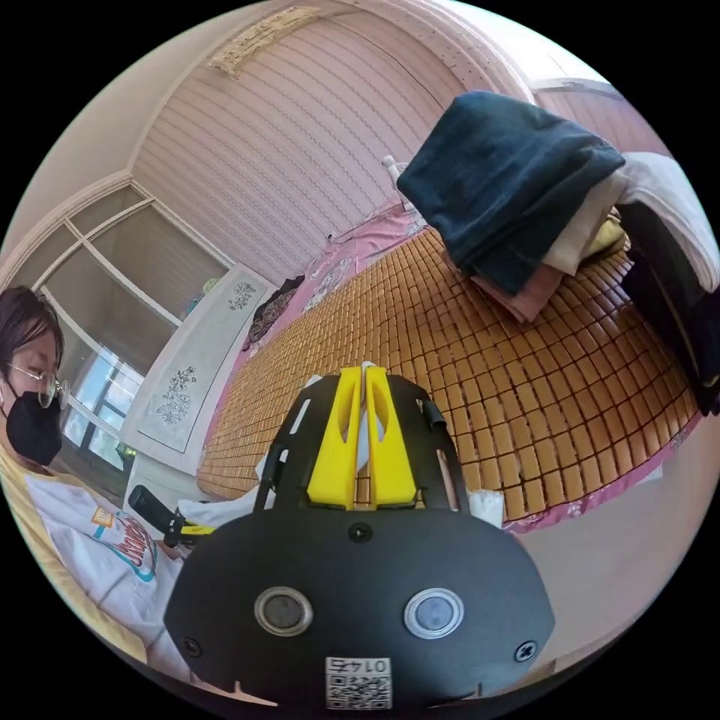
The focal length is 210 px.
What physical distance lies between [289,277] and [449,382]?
2.07m

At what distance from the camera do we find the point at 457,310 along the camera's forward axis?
0.36 m

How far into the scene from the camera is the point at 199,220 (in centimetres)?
134.0

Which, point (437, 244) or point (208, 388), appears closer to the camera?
point (437, 244)

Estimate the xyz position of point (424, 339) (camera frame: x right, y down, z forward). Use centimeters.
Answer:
(11.9, -5.1, 37.9)

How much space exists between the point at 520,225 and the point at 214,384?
5.304ft

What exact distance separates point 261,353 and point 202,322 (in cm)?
74.4

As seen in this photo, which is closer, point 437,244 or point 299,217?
point 437,244

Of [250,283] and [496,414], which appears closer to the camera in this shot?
[496,414]

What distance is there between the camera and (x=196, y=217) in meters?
1.30

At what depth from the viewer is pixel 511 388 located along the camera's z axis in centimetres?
23.3

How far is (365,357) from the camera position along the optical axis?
47.0cm

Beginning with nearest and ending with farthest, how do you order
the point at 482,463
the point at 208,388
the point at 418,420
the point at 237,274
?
1. the point at 418,420
2. the point at 482,463
3. the point at 208,388
4. the point at 237,274

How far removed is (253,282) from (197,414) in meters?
1.36

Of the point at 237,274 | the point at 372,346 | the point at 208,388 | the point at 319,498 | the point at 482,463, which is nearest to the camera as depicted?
the point at 319,498

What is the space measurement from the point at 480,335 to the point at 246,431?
2.532ft

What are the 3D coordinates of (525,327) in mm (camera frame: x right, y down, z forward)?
(248, -59, 255)

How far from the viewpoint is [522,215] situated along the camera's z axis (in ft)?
0.48

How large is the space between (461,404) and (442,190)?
0.31 meters

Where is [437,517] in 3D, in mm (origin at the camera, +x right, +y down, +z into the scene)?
(21, 40, 46)

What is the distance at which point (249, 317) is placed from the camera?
5.410ft

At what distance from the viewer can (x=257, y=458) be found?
53.2cm

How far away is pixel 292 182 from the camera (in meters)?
1.23
